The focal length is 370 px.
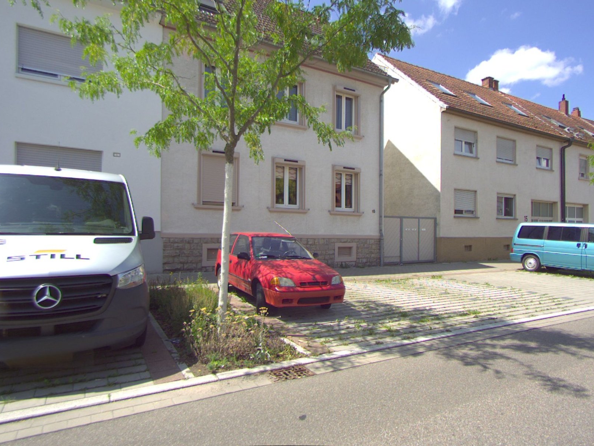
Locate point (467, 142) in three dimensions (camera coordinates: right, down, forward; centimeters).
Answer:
(867, -393, 1880)

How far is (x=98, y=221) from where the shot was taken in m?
4.19

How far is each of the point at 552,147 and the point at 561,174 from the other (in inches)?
76.1

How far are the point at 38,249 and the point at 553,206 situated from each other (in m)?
26.4

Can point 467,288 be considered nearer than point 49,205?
No

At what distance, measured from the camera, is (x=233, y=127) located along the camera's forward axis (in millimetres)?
5114

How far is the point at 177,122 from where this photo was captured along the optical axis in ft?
22.5

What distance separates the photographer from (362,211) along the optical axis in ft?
48.2

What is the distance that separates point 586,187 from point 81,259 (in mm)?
30341

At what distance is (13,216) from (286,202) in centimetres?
936

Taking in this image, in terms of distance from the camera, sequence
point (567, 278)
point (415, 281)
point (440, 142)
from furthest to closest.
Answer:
point (440, 142), point (567, 278), point (415, 281)

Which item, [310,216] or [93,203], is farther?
[310,216]

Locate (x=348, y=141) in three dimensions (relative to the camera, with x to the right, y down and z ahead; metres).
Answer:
(2.02, -3.07, 14.32)

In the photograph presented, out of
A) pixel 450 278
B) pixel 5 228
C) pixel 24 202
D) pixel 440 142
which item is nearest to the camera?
pixel 5 228

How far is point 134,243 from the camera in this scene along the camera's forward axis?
4.21 m

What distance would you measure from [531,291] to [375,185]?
7.18 m

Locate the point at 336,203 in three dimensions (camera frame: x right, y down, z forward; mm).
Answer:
(1545, -721, 14243)

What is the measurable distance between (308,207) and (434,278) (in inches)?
196

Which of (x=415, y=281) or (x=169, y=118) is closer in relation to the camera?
(x=169, y=118)

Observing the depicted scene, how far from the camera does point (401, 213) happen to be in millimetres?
16068

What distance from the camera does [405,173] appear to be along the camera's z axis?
1893 centimetres

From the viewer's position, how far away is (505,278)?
431 inches

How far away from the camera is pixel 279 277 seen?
5.94m
